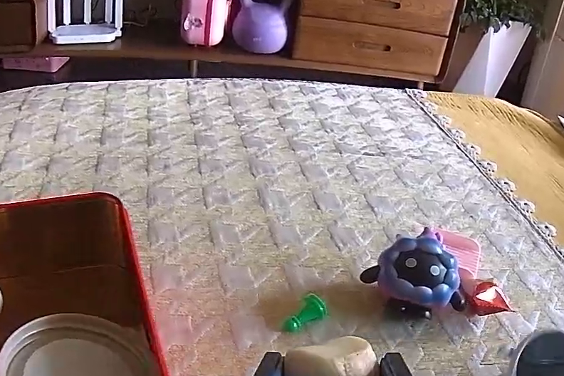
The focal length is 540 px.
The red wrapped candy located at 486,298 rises 2 cm from the tabletop.
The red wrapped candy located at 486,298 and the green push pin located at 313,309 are 11 cm apart.
